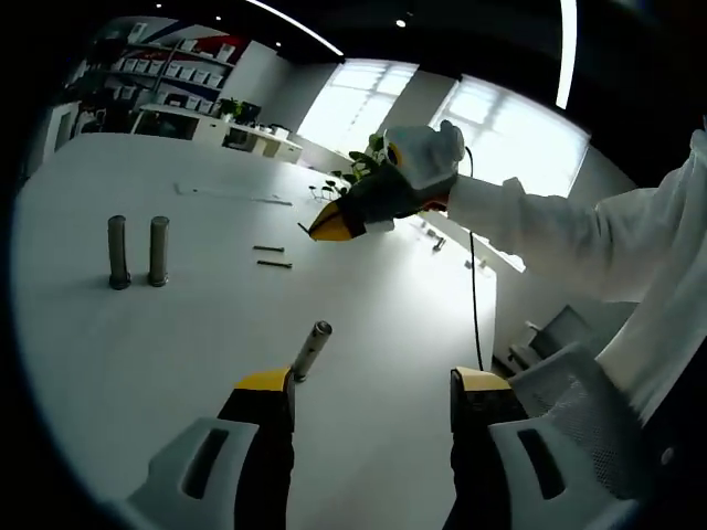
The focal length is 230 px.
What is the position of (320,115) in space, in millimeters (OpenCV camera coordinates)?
(-834, -2725, 3424)

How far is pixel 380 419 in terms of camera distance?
18.2 centimetres

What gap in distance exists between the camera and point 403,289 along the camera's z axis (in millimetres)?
460

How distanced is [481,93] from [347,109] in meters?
2.097

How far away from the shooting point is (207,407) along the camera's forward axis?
0.112m

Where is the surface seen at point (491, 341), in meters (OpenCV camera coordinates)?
(0.281, 0.165, 0.466)

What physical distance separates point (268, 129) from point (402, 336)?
3949 millimetres

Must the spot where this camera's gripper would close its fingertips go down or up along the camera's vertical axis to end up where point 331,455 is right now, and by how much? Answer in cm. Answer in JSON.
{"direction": "down", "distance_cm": 7.9}

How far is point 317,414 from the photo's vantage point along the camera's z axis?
159 millimetres

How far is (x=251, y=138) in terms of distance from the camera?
10.311ft

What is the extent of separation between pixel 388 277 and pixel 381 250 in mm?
145

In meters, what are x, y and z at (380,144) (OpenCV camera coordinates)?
(0.047, -0.475, 0.794)

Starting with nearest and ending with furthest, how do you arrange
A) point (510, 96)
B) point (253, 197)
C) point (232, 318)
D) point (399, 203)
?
point (232, 318) → point (399, 203) → point (253, 197) → point (510, 96)

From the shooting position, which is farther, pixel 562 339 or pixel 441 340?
pixel 562 339

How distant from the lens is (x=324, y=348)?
0.227 m

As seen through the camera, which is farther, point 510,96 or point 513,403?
point 510,96

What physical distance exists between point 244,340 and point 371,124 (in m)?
3.515

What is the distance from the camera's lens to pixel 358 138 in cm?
306.6

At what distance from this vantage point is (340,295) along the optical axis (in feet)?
1.079

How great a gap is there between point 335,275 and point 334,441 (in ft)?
0.843

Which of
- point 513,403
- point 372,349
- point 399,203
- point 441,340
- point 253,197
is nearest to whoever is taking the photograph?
point 513,403

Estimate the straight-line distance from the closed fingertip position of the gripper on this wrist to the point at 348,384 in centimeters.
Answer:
10.2

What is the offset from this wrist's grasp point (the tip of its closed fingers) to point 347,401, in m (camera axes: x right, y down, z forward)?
(-0.022, 0.058, 0.069)

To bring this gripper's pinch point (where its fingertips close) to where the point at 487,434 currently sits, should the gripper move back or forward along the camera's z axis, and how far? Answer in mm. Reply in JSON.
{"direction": "back", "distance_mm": 62}

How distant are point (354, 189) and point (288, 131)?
4.017m

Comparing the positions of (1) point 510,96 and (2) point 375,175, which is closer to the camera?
(2) point 375,175

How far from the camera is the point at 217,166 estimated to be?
52.6cm
